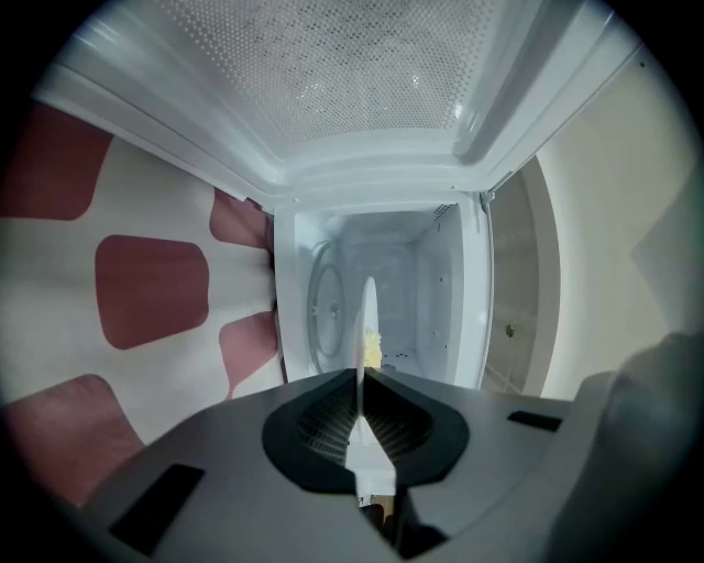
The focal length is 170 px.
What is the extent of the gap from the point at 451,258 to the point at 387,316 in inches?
10.45

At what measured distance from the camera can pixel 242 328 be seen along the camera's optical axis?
15.0 centimetres

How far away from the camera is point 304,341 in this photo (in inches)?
7.36

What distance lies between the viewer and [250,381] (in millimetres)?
149

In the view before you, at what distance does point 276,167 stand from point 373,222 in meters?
0.21

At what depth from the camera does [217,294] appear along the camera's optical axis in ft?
0.40

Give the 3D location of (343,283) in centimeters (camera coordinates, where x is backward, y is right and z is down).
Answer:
(-38.2, -2.4, -0.7)

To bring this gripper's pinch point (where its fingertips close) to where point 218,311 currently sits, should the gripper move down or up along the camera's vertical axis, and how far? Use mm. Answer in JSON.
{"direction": "up", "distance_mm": 31}

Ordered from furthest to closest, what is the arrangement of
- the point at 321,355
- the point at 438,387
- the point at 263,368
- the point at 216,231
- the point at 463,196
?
the point at 321,355 → the point at 263,368 → the point at 463,196 → the point at 216,231 → the point at 438,387

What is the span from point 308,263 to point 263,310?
3.14 inches

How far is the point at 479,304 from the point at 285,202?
22.6 cm

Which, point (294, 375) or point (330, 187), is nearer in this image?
point (330, 187)

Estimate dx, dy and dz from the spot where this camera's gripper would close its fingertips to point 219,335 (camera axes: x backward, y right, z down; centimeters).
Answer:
(-1.1, -12.8, -0.9)

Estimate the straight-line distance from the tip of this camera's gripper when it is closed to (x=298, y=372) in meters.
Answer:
0.12

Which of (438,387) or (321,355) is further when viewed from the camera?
(321,355)

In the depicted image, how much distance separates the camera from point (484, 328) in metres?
0.15

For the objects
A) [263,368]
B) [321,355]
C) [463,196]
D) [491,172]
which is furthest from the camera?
[321,355]

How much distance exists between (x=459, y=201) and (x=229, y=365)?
278 mm

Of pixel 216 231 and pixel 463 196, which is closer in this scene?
pixel 216 231

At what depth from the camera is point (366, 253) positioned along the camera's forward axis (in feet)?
1.36

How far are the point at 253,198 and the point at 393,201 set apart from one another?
0.14 metres

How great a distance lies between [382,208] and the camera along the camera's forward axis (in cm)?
17.3

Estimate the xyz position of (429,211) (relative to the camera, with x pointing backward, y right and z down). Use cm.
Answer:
(-17.8, 8.9, -8.8)

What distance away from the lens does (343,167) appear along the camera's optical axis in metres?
0.11

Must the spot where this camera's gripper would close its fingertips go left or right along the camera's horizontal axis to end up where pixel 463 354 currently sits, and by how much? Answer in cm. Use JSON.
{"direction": "right", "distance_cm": 11.1}

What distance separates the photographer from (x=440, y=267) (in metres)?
0.26

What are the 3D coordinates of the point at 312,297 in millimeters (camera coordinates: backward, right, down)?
(-208, -53, 15)
